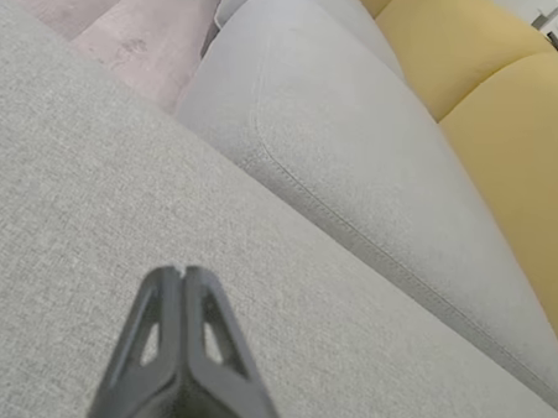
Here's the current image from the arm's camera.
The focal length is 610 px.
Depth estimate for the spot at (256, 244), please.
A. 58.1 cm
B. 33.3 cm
B. 33.3 cm
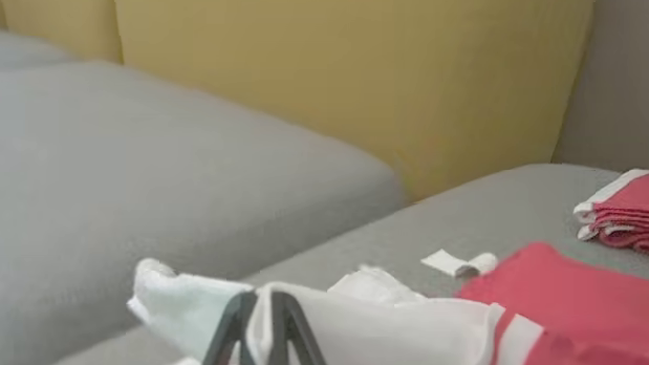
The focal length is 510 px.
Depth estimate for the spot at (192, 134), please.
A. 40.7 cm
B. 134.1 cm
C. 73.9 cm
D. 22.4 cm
C. 73.9 cm
